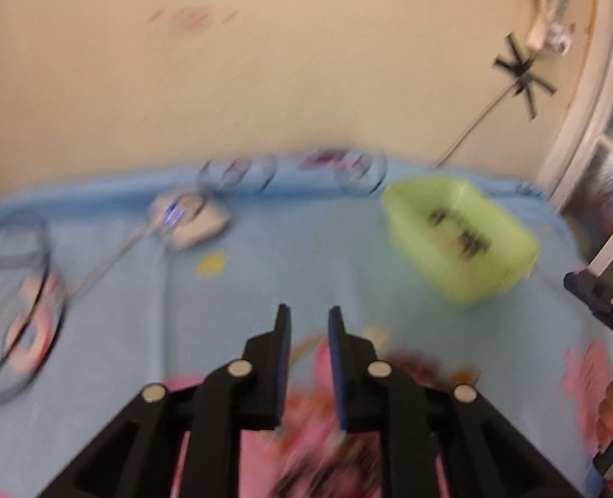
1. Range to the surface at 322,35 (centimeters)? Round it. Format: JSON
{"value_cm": 24}
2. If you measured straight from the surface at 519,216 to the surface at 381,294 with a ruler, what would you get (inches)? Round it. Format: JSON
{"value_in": 15}
